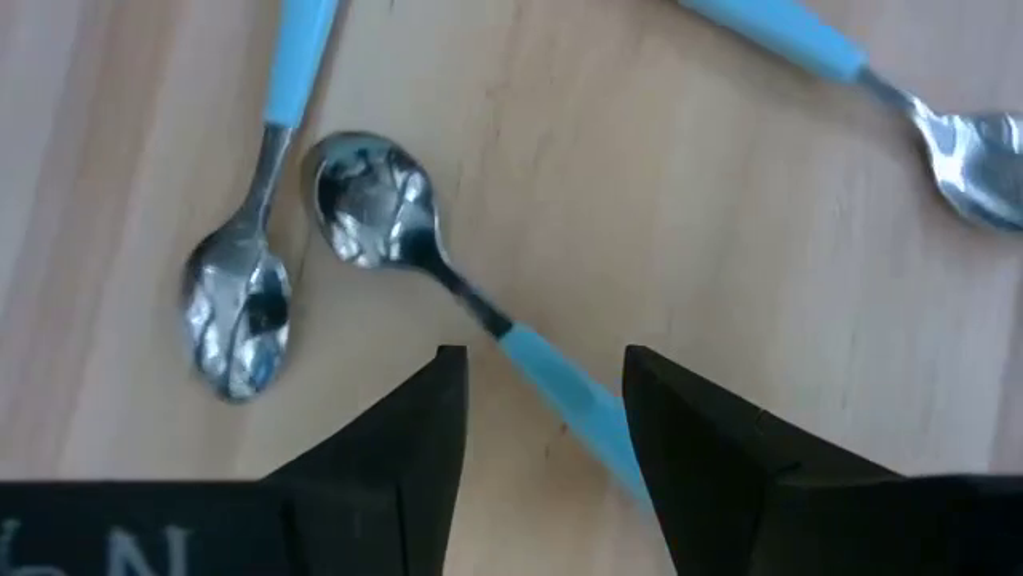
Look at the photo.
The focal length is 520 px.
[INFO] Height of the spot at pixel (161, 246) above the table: 0 cm.
